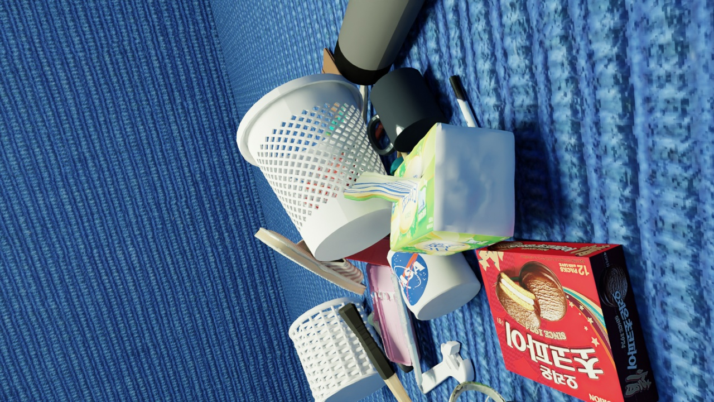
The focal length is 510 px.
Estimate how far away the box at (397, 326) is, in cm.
91.2
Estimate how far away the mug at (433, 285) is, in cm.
67.9
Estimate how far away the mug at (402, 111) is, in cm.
64.3
